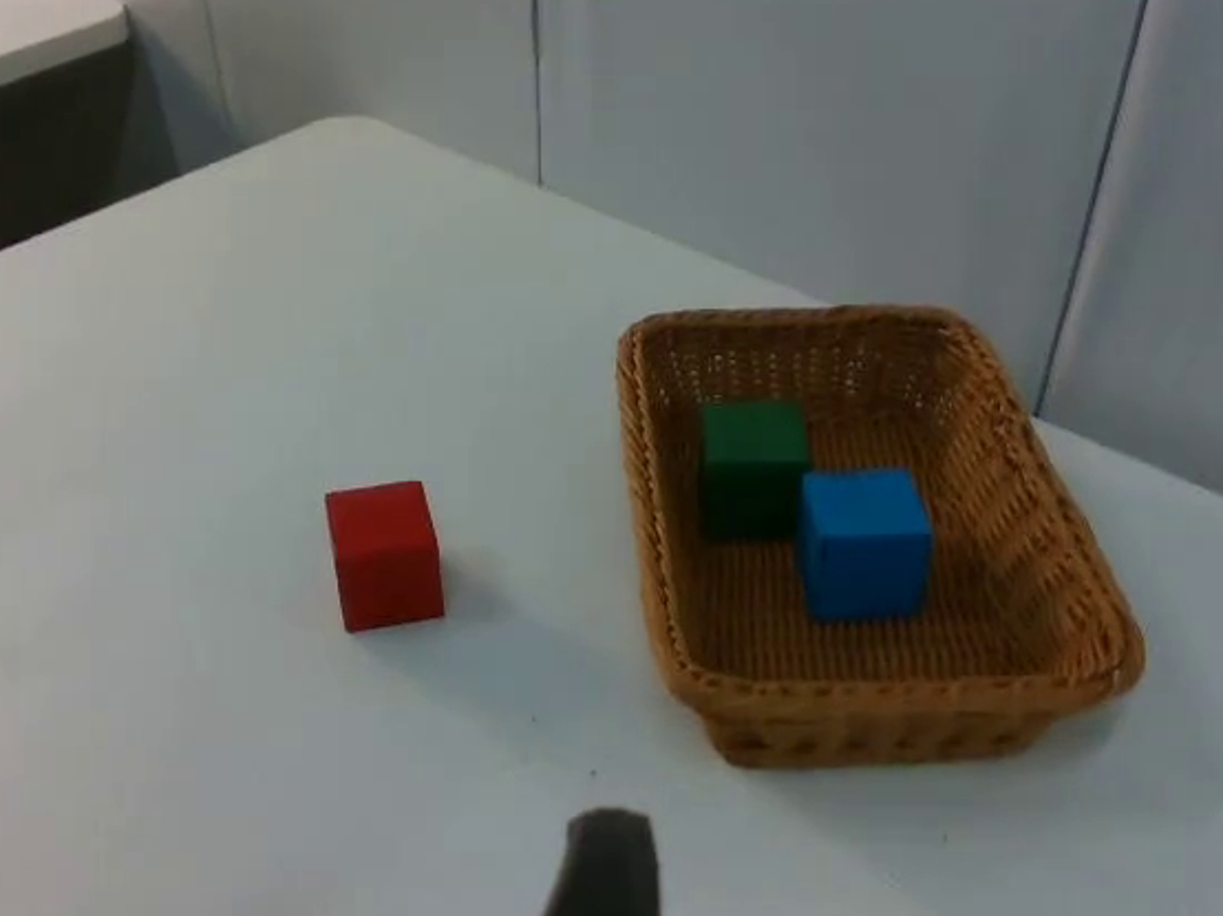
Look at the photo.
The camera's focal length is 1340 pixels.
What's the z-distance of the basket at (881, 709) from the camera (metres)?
0.518 metres
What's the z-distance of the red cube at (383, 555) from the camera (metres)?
0.617 metres
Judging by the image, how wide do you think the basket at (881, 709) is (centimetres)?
20.0 centimetres
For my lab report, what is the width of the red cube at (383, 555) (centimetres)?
4.7 centimetres
